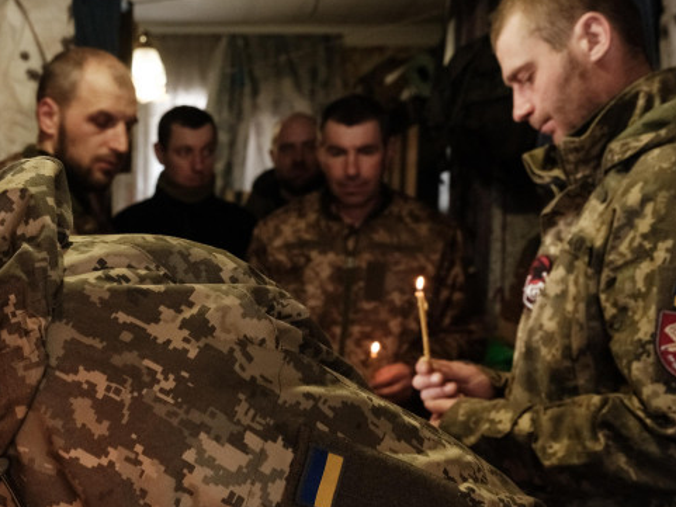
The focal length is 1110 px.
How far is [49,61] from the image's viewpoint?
12.6 feet

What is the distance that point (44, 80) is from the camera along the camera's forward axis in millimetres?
3646

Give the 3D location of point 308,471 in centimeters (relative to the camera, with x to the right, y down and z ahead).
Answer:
(-3, 22, 114)

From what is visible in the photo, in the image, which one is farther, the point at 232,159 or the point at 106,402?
the point at 232,159

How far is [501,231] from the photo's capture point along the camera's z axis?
14.1ft

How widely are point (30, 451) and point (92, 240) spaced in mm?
304

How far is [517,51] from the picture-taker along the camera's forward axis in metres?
2.57

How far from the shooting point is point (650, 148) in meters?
2.33

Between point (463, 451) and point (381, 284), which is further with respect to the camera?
point (381, 284)

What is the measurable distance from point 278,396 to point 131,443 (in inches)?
6.8

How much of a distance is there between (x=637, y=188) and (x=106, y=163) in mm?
1910

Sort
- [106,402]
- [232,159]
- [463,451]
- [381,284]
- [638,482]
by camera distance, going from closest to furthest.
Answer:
1. [106,402]
2. [463,451]
3. [638,482]
4. [381,284]
5. [232,159]

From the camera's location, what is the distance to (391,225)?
405cm

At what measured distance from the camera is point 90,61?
358 centimetres

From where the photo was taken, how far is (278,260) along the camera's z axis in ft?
13.3

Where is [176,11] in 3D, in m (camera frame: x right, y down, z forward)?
(-1.17, -1.75, 8.03)

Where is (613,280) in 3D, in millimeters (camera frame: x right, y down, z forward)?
(520, 53, 2249)

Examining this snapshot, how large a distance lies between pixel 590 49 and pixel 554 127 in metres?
0.18

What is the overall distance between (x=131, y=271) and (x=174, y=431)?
0.20 m

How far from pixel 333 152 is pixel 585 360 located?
6.14ft

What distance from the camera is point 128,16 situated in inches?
177

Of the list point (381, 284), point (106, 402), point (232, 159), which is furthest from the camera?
point (232, 159)

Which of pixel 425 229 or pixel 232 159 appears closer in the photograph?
pixel 425 229
